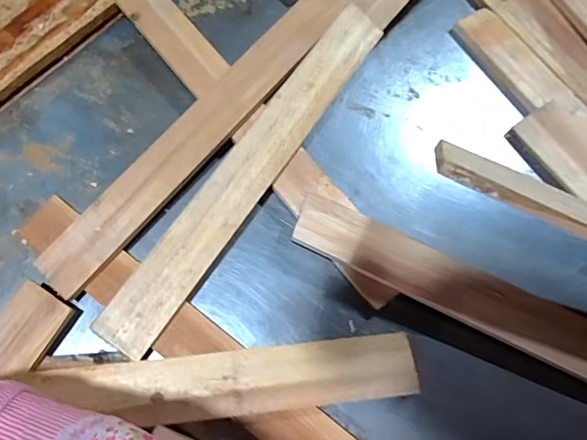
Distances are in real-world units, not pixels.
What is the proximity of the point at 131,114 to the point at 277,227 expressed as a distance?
23.8 centimetres

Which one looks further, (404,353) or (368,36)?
(368,36)

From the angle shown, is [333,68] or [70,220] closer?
[70,220]

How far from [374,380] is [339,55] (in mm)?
372

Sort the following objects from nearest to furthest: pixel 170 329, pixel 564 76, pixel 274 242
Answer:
1. pixel 170 329
2. pixel 274 242
3. pixel 564 76

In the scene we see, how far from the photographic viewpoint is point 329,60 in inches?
21.93

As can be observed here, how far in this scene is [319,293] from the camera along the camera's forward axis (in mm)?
527

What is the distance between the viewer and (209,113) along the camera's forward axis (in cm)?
53.7

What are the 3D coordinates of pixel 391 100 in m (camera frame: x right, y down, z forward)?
(0.126, -0.157, 0.611)

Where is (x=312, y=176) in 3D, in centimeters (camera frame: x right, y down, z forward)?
(2.0, -5.2, 54.3)

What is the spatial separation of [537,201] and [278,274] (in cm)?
26.5

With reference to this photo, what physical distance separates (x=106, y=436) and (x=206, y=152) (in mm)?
327

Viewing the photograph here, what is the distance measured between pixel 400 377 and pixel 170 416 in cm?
23.0

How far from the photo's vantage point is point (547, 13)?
24.74 inches

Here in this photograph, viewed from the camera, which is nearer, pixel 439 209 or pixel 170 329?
pixel 170 329

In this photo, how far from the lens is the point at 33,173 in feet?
1.710

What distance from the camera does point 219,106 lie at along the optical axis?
0.539 metres

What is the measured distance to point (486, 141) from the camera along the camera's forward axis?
0.601 metres

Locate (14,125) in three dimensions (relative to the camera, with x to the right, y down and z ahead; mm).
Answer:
(-352, -119, 536)

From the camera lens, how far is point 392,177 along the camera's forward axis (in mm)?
584

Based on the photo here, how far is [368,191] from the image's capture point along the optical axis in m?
0.575

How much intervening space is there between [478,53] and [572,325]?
356 mm

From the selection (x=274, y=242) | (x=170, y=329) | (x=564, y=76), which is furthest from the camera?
(x=564, y=76)
